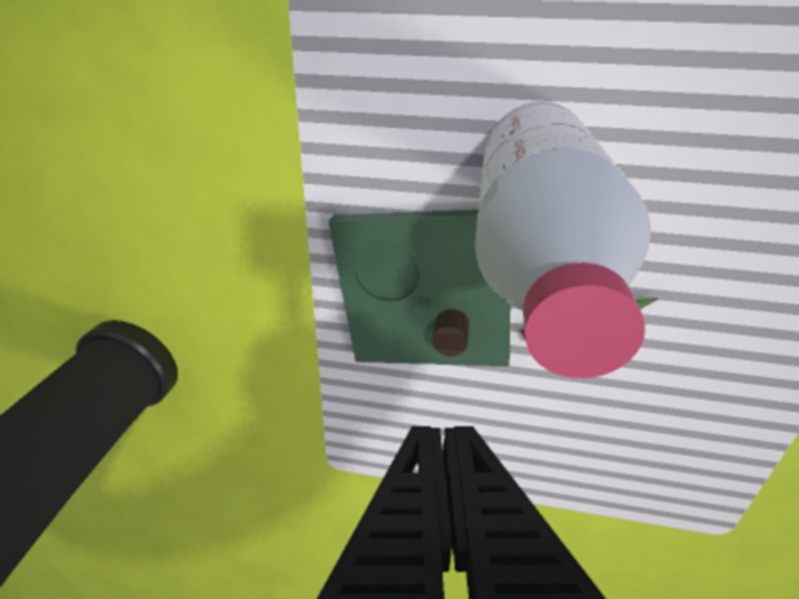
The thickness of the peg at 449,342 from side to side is 2.5 centimetres.
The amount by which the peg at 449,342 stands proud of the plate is 2.4 centimetres.
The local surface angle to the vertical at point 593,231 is 25 degrees.
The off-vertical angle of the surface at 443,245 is 90 degrees.
